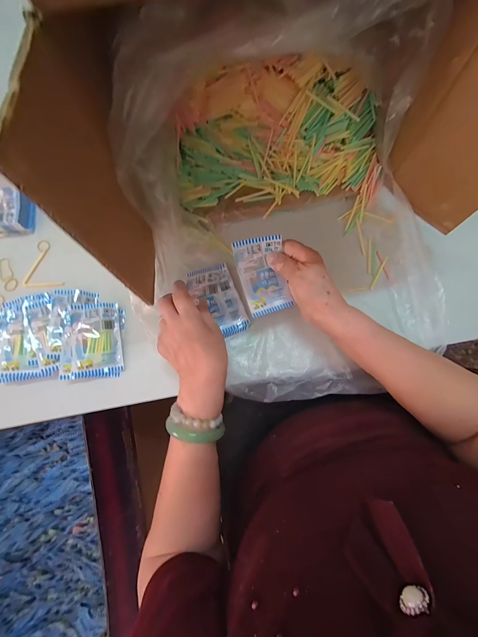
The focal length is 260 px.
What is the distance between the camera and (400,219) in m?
0.402

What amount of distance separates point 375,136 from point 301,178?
0.137 m

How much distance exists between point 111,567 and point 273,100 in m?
0.745

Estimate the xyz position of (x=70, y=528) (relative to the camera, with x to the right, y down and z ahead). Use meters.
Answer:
(-0.318, 0.395, 0.482)

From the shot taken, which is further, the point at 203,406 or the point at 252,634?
the point at 203,406

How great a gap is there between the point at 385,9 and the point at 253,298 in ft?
0.960

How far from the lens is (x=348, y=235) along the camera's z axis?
43.0cm

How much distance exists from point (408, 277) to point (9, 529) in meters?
0.843

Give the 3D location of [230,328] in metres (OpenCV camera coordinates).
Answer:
(-0.013, 0.015, 0.394)

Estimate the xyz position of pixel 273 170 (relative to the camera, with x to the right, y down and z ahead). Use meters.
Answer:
(0.057, -0.247, 0.426)

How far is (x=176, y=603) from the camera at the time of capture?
0.221 metres

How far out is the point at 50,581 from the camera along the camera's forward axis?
47.0 cm

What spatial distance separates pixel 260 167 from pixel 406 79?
20.7 centimetres

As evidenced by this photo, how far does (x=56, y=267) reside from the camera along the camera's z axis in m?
0.458

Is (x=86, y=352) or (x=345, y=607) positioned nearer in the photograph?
(x=345, y=607)

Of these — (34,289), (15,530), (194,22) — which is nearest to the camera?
(194,22)

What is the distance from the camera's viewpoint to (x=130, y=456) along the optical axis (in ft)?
1.798

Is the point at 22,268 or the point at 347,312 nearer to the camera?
the point at 347,312

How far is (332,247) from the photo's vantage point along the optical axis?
1.432ft

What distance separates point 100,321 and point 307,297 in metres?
0.301

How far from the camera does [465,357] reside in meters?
1.038

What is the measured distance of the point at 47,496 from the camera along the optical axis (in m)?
0.496

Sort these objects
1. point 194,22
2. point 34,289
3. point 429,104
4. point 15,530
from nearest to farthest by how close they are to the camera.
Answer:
point 194,22 → point 429,104 → point 34,289 → point 15,530
